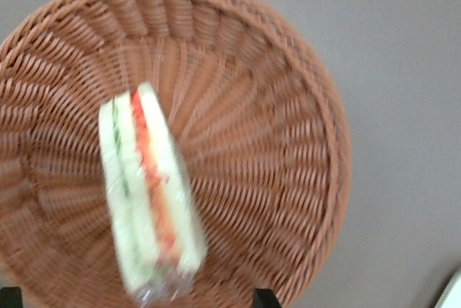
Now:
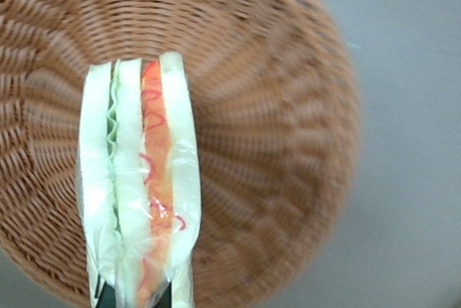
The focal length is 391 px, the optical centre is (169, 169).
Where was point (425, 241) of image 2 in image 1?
[406, 230]
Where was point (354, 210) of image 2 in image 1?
[345, 213]
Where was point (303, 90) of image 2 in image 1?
[293, 115]
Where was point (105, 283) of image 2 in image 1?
moved
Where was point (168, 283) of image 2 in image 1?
moved
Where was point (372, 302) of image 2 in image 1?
[372, 292]
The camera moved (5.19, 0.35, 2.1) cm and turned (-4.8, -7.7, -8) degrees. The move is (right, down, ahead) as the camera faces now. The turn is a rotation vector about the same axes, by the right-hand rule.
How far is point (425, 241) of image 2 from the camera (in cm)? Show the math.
In image 1: (406, 230)
Lens distortion: small
Corrected for the turn = (406, 230) rotated by (4.8, 7.7, 8) degrees = (471, 240)
Disparity in x = 471 − 425 = 46 px
Pixels from centre = 471 − 169 = 302 px
Depth = (focal length × move right − pixels from centre × move ahead) / disparity = (391 × 5.19 − 302 × 2.1) / 46 = (2029.29 − 634.2) / 46 = 1395.09 / 46 = 30.3 cm
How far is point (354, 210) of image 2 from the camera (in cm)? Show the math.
In image 1: (345, 213)
Lens distortion: small
Corrected for the turn = (345, 213) rotated by (4.8, 7.7, 8) degrees = (404, 211)
Disparity in x = 404 − 354 = 50 px
Pixels from centre = 404 − 169 = 235 px
Depth = (focal length × move right − pixels from centre × move ahead) / disparity = (391 × 5.19 − 235 × 2.1) / 50 = (2029.29 − 493.5) / 50 = 1535.79 / 50 = 30.7 cm
